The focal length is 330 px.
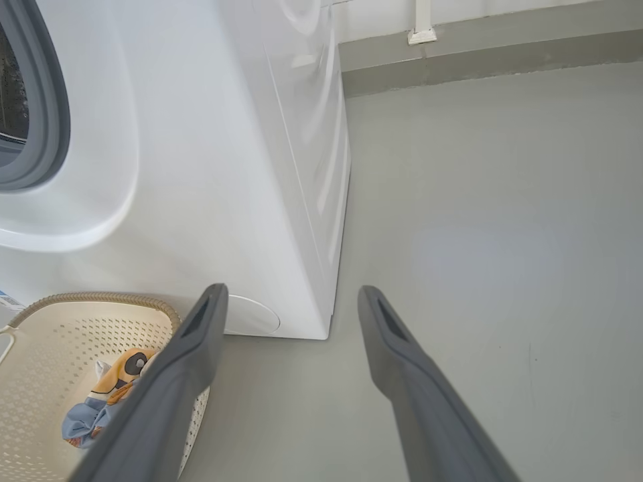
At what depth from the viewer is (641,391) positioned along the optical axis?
0.358 m

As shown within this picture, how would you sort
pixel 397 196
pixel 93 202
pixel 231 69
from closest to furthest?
pixel 231 69 → pixel 93 202 → pixel 397 196

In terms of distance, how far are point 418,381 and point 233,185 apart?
0.210m

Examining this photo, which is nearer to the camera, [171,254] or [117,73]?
[117,73]

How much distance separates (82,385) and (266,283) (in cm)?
38.3

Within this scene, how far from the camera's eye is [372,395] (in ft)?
1.311

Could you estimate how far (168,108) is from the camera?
203mm

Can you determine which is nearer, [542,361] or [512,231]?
[542,361]

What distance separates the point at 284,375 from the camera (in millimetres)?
433

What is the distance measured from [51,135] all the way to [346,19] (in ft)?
2.975

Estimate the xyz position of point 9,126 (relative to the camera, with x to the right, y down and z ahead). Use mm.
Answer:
(-387, -144, 356)

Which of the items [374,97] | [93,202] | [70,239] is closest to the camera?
[93,202]

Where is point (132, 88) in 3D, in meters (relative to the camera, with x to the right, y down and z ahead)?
(-0.120, -0.098, 0.196)

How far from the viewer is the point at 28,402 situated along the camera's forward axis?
0.402 metres

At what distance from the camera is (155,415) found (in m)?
0.058

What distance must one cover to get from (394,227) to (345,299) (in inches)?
6.26

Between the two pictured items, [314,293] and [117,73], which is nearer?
[117,73]

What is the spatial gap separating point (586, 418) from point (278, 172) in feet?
1.285

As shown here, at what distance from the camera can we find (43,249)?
0.355 m

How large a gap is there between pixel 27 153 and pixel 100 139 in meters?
0.085

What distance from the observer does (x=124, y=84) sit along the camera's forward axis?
0.653ft

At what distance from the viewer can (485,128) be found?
0.703 meters

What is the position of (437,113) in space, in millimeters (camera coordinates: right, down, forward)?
(262, -289, 776)
